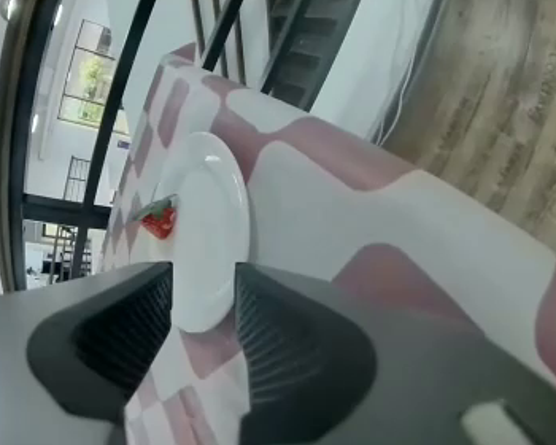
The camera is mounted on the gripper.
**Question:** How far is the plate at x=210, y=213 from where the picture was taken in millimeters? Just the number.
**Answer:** 176

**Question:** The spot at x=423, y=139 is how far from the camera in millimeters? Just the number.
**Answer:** 763

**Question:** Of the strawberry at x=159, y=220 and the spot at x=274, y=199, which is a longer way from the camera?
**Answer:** strawberry at x=159, y=220

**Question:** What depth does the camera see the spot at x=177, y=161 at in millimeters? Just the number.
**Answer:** 212

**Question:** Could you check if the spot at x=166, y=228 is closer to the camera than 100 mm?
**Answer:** no

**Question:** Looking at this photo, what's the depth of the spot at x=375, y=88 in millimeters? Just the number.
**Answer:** 750

